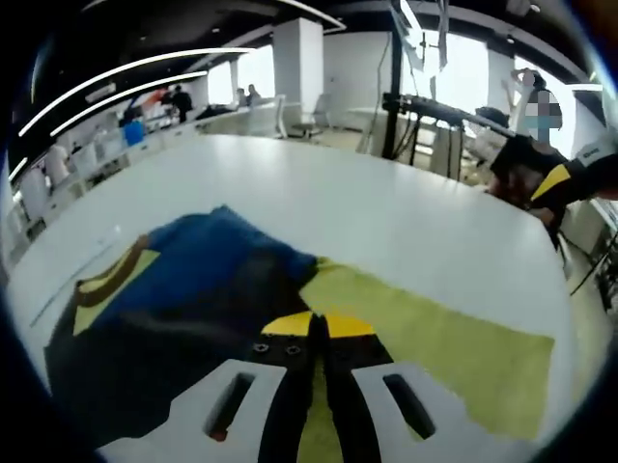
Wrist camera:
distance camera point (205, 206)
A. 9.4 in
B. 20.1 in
A
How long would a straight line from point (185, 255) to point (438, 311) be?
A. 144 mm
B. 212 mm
B
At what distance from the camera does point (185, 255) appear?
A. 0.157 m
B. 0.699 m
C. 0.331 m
A
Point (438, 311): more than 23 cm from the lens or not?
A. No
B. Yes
A
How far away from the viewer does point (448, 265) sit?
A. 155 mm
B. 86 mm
A
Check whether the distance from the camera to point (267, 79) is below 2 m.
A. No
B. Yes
A
